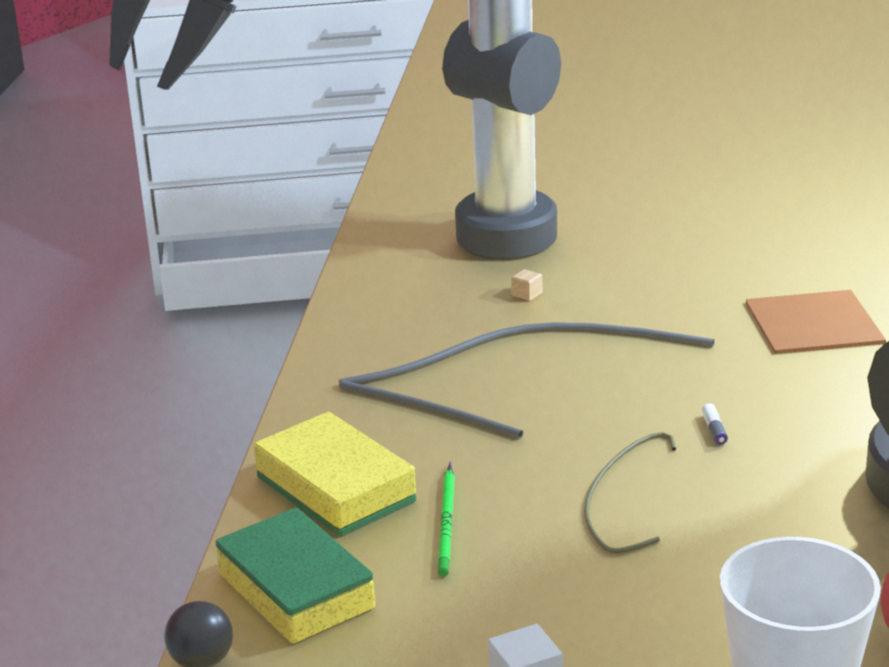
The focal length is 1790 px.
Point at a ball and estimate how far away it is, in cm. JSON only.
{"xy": [198, 635], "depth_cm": 110.2}
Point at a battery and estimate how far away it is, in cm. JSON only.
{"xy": [714, 424], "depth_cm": 134.0}
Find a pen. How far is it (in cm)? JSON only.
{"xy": [446, 522], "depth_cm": 124.6}
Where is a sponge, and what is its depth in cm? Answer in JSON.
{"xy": [335, 473], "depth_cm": 126.6}
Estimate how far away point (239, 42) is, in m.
2.994
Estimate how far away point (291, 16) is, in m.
2.982
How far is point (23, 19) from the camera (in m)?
4.436
